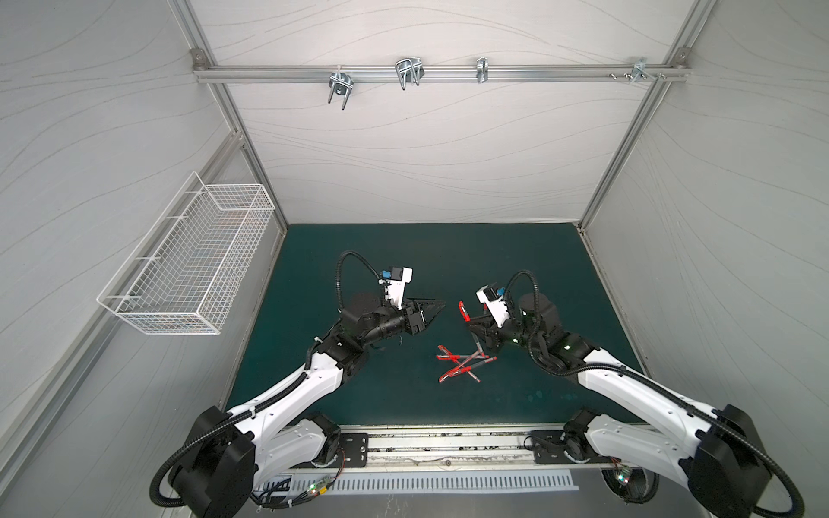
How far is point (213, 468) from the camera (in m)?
0.423
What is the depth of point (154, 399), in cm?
65.2
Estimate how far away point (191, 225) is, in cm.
72.9
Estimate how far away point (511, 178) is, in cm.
107.8
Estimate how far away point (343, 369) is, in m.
0.567
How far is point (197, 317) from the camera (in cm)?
54.8
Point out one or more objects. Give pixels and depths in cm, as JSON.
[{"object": "white wire basket", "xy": [183, 277], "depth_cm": 69.0}, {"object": "aluminium base rail", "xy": [400, 450], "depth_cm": 76.3}]
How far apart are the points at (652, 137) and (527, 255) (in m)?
0.511
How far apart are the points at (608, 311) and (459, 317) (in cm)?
55.7
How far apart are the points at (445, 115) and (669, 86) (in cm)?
60.9
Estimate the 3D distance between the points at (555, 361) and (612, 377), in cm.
9.3
